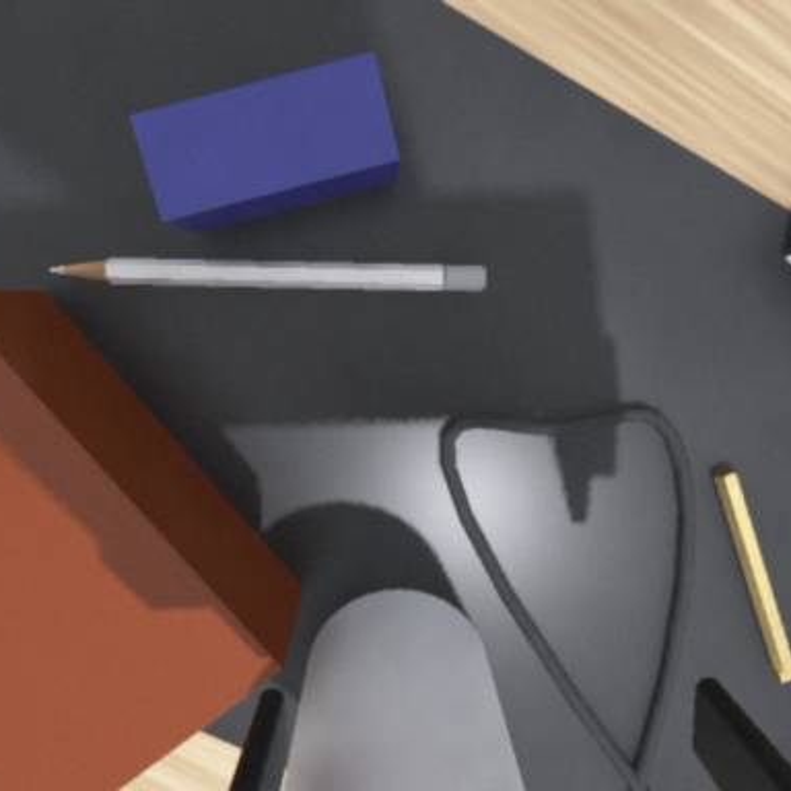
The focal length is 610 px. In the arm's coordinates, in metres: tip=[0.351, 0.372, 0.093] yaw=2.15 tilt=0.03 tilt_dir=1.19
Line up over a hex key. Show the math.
Hex key: pixel (765, 596)
Spot straight below the gripper: (452, 570)
Gap right in the picture ≈ 0.114 m
Gap up in the picture ≈ -0.011 m
Picture right, in the arm's axes = (cos(yaw), sin(yaw)) = (cos(2.15), sin(2.15)) = (-0.547, 0.837)
Picture up, in the arm's axes = (-sin(yaw), cos(yaw)) = (-0.837, -0.547)
Move = gap right × picture right + gap up × picture up = 0.114 × (-0.547, 0.837) + (-0.011) × (-0.837, -0.547) = (-0.053, 0.101) m
New position = tip + move = (0.351, 0.372) + (-0.053, 0.101) = (0.298, 0.473) m
Distance to move = √((-0.053)² + 0.101²) = 0.114 m
Lined up to begin with (within 0.02 m)? 0.114 ≥ 0.02, so no
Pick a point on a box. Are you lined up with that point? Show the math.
Box: pixel (52, 555)
Spot straight below the gripper: (452, 570)
Gap right in the picture ≈ -0.115 m
Gap up in the picture ≈ 0.032 m
Picture right, in the arm's axes = (cos(yaw), sin(yaw)) = (cos(2.15), sin(2.15)) = (-0.547, 0.837)
Picture up, in the arm's axes = (-sin(yaw), cos(yaw)) = (-0.837, -0.547)
Move = gap right × picture right + gap up × picture up = -0.115 × (-0.547, 0.837) + 0.032 × (-0.837, -0.547) = (0.036, -0.114) m
New position = tip + move = (0.351, 0.372) + (0.036, -0.114) = (0.387, 0.258) m
Distance to move = √(0.036² + (-0.114)²) = 0.120 m
Lined up (within 0.02 m)? 0.120 ≥ 0.02, so no
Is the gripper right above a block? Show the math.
Block: pixel (268, 145)
Spot straight below the gripper: (452, 570)
Gap right in the picture ≈ -0.053 m
Gap up in the picture ≈ 0.141 m
Picture right, in the arm's axes = (cos(yaw), sin(yaw)) = (cos(2.15), sin(2.15)) = (-0.547, 0.837)
Picture up, in the arm's axes = (-sin(yaw), cos(yaw)) = (-0.837, -0.547)
Move = gap right × picture right + gap up × picture up = -0.053 × (-0.547, 0.837) + 0.141 × (-0.837, -0.547) = (-0.089, -0.121) m
New position = tip + move = (0.351, 0.372) + (-0.089, -0.121) = (0.262, 0.251) m
Distance to move = √((-0.089)² + (-0.121)²) = 0.150 m
Lined up (within 0.02 m)? 0.150 ≥ 0.02, so no
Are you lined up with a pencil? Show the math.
Pencil: pixel (281, 274)
Spot straight below the gripper: (452, 570)
Gap right in the picture ≈ -0.056 m
Gap up in the picture ≈ 0.107 m
Picture right, in the arm's axes = (cos(yaw), sin(yaw)) = (cos(2.15), sin(2.15)) = (-0.547, 0.837)
Picture up, in the arm's axes = (-sin(yaw), cos(yaw)) = (-0.837, -0.547)
Move = gap right × picture right + gap up × picture up = -0.056 × (-0.547, 0.837) + 0.107 × (-0.837, -0.547) = (-0.059, -0.105) m
New position = tip + move = (0.351, 0.372) + (-0.059, -0.105) = (0.292, 0.267) m
Distance to move = √((-0.059)² + (-0.105)²) = 0.120 m
Lined up (within 0.02 m)? 0.120 ≥ 0.02, so no
